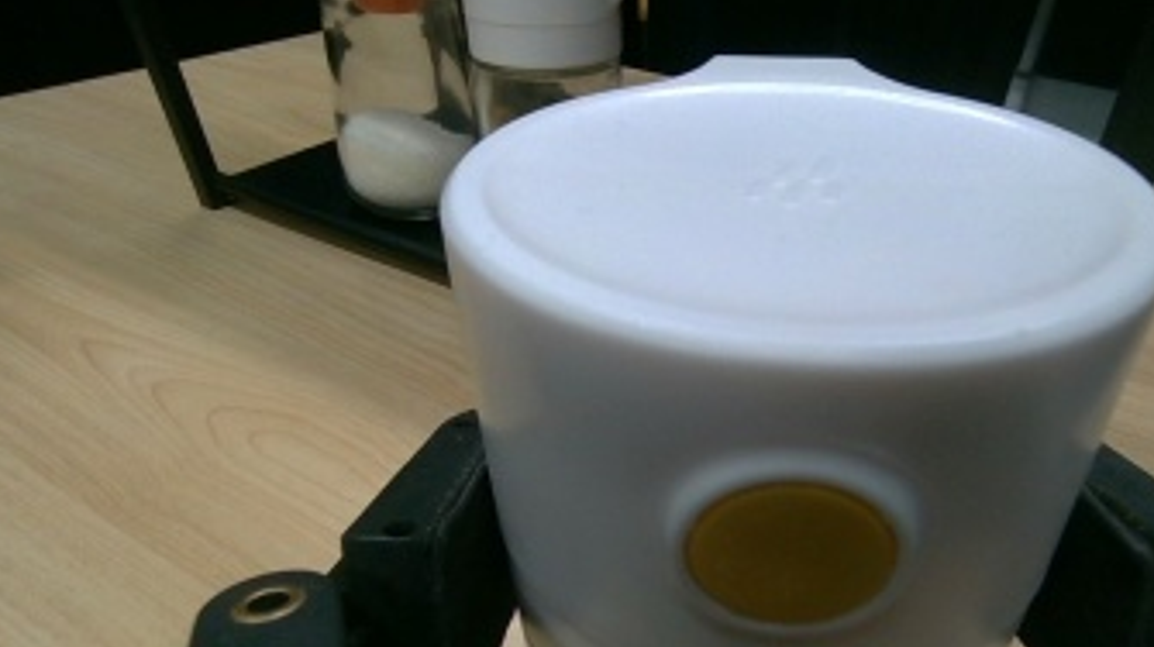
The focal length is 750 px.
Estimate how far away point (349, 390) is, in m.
0.267
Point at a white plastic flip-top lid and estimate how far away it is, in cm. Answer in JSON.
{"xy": [773, 208], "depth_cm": 5.2}
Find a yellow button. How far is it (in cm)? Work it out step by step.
Location: (794, 542)
Edges: (687, 554), (897, 554)
Apparent size = 897 - 687 = 210 px
Real size ≈ 1.3 cm
Depth = focal length · real size / apparent size = 750 · 1.3 / 210 = 4.6 cm
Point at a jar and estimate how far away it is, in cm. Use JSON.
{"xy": [390, 25], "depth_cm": 29.9}
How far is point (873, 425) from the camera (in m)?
0.042
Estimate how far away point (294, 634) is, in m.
0.059
